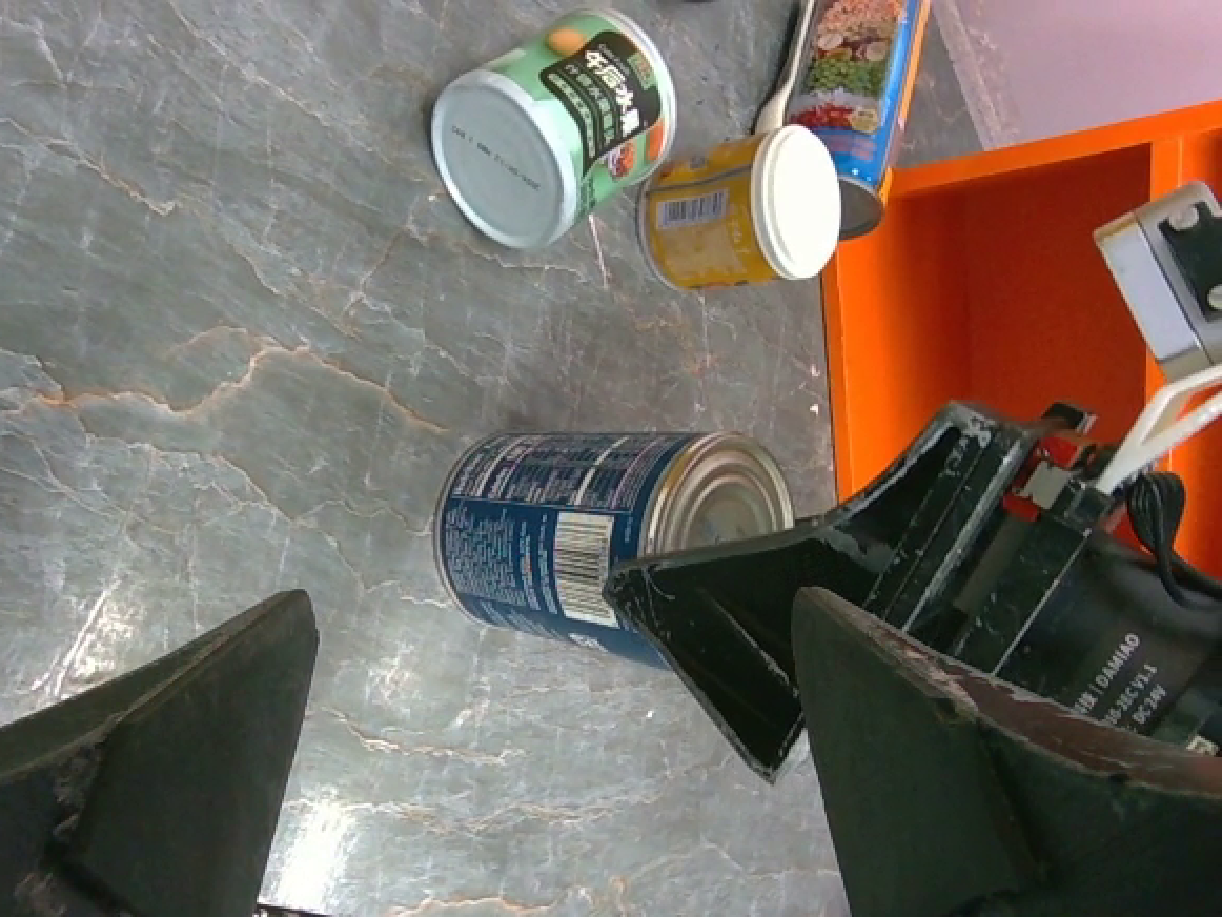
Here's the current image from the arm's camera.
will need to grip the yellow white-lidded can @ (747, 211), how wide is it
About 6.1 cm.
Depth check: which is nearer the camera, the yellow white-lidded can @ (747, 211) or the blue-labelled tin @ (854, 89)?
The yellow white-lidded can.
